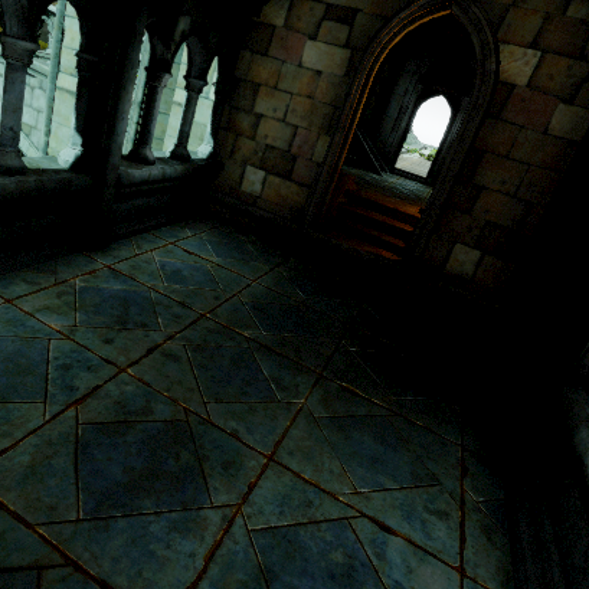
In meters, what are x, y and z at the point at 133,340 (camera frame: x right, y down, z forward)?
(-1.50, 0.42, 4.14)

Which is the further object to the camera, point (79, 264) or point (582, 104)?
point (582, 104)

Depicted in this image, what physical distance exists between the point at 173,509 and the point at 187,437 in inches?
23.6

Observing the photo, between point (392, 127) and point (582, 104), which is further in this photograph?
point (392, 127)

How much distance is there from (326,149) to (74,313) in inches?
194

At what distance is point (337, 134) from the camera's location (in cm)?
724

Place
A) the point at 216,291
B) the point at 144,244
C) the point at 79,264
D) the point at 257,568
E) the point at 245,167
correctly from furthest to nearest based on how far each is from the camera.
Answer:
the point at 245,167 > the point at 144,244 > the point at 216,291 > the point at 79,264 > the point at 257,568

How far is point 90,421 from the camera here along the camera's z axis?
3.17 m

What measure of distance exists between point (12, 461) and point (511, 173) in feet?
22.5

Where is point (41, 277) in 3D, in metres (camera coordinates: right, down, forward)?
(-2.66, -0.18, 4.53)

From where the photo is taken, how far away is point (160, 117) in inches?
319

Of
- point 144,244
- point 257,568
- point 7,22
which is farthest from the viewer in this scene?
point 144,244

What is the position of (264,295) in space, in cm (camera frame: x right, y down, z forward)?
(-41, 0, 591)

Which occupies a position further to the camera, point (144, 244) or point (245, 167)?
point (245, 167)

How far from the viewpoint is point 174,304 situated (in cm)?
497

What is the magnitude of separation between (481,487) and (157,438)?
2.62 m

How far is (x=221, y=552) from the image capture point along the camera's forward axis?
2.73 m

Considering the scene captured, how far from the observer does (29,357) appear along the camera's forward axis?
3477mm

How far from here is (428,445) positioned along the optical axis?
4.33 meters

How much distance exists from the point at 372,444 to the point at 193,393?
1.54 meters

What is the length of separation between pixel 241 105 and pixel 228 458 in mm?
6225

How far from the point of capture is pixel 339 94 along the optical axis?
23.5 feet

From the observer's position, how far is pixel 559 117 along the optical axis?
21.1 ft
